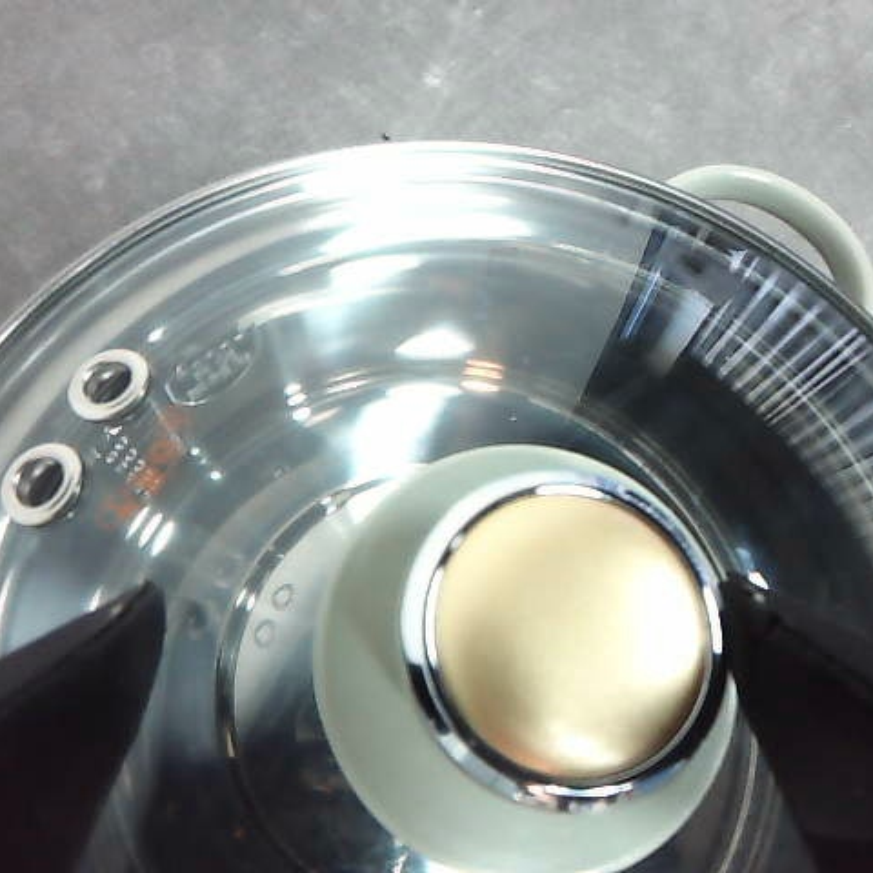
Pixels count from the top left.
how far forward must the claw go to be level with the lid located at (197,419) 7.7 cm
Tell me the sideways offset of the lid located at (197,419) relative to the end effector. 6.0 cm to the left
